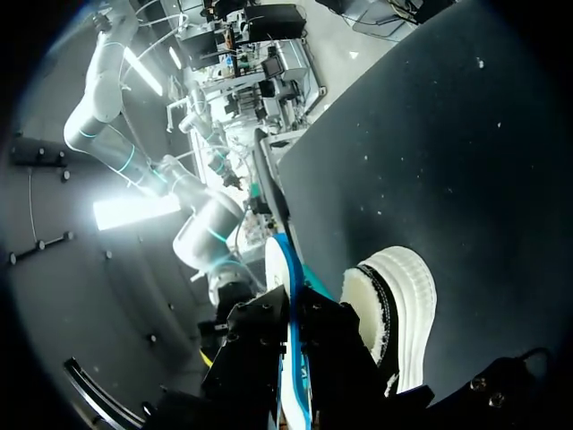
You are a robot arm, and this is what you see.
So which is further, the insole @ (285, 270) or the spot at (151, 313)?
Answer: the spot at (151, 313)
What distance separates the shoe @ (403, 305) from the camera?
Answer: 10.3 centimeters
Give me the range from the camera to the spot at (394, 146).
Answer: 11.4 centimeters
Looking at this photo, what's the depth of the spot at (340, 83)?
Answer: 116.3 centimeters
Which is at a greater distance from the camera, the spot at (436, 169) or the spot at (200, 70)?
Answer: the spot at (200, 70)
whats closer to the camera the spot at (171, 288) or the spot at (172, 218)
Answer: the spot at (171, 288)
